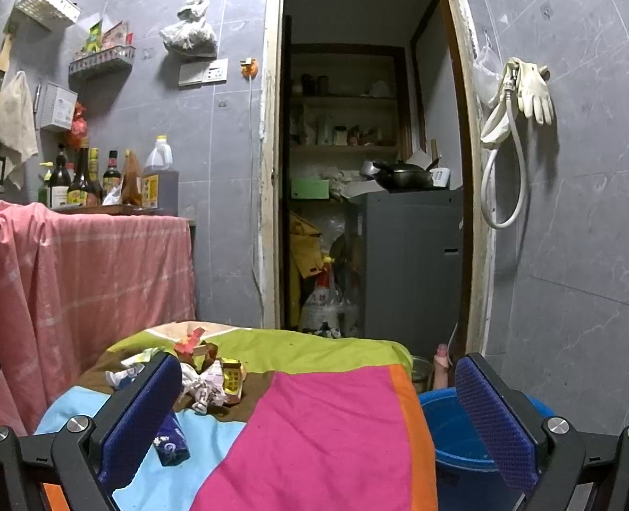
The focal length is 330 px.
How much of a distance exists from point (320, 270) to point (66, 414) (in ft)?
5.594

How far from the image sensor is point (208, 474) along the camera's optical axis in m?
0.219

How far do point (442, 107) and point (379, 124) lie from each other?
0.637 metres

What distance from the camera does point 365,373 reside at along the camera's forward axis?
0.436 meters

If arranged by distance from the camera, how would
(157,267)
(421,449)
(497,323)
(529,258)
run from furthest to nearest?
(497,323), (529,258), (157,267), (421,449)

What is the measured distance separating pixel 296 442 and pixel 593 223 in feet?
2.650

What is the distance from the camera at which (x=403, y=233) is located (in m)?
1.343

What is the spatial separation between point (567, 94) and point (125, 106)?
1398 millimetres

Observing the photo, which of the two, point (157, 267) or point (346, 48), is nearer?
point (157, 267)

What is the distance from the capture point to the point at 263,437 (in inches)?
11.39

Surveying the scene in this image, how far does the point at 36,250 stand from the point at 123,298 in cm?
24.8

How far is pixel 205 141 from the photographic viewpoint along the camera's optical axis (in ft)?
3.113

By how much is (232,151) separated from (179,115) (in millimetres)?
233

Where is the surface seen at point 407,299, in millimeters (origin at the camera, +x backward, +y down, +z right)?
(-1367, 190, 402)

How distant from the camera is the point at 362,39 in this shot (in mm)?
2044

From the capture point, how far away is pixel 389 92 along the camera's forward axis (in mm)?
2147

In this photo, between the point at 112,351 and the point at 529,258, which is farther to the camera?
the point at 529,258

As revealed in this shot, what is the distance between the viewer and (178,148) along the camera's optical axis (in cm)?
94.8

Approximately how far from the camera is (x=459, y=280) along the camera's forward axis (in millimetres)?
1372

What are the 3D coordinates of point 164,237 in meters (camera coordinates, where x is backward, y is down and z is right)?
(-0.728, -0.043, -0.362)

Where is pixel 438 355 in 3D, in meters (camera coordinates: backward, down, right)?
(-1.210, 0.405, 0.500)

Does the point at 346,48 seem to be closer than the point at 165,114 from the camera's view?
No

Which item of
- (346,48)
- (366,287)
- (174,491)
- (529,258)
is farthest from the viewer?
(346,48)
